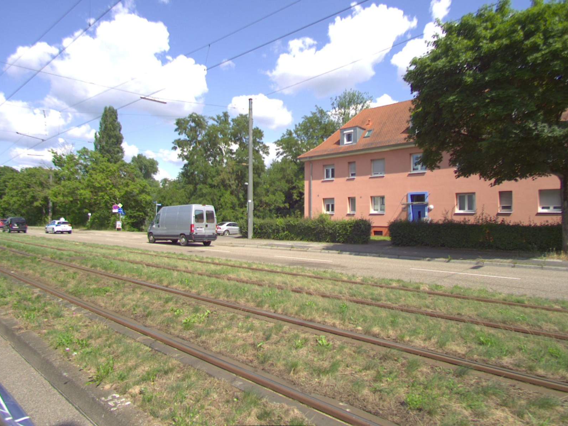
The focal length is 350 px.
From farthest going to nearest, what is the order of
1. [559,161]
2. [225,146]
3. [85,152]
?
[85,152] > [225,146] > [559,161]

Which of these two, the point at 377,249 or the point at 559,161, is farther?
the point at 377,249

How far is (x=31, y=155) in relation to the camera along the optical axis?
39.8 metres

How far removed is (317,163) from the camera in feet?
103

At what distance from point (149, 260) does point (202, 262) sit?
6.13 feet

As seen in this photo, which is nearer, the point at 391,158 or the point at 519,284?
the point at 519,284

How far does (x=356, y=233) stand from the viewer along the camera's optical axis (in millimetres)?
21517

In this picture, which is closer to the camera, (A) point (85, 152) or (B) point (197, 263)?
(B) point (197, 263)

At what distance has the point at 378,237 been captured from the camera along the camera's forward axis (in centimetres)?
2516

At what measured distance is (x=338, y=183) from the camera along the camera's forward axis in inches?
1183

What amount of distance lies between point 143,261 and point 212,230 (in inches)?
394

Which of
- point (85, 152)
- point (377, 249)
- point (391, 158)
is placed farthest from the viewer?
point (85, 152)

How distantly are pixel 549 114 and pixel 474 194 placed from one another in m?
12.0

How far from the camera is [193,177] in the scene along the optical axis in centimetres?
4884

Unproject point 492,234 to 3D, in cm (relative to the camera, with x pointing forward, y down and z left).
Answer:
(1709, 101, -987)

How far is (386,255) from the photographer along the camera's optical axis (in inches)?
637

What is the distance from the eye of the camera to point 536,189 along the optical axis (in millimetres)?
21361

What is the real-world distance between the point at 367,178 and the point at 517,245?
13162mm

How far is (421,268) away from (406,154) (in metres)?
16.7

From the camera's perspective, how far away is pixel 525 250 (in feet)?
52.5

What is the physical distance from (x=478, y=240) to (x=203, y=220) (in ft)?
47.0

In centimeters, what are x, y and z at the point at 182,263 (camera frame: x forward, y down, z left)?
(1009, 140, 291)

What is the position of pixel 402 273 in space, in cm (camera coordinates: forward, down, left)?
(980, 162, -323)
